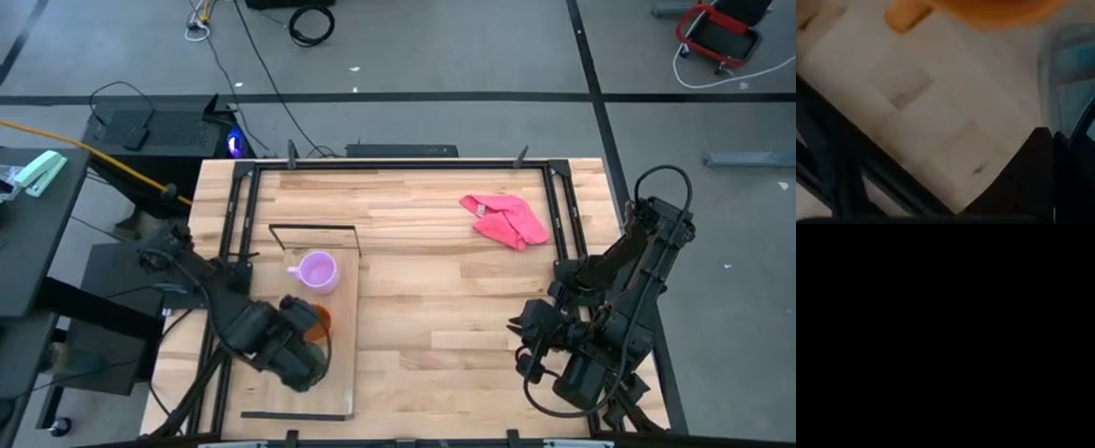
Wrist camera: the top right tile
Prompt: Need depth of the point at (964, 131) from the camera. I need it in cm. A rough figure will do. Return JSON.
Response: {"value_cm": 34}

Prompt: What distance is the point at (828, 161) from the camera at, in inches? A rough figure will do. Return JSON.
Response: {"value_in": 13}

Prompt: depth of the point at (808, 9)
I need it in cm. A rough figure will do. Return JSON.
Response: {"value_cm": 33}

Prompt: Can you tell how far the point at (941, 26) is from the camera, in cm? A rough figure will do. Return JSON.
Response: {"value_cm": 27}

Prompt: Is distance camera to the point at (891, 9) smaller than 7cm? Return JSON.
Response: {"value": false}

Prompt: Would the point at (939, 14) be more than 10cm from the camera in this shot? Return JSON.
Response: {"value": true}

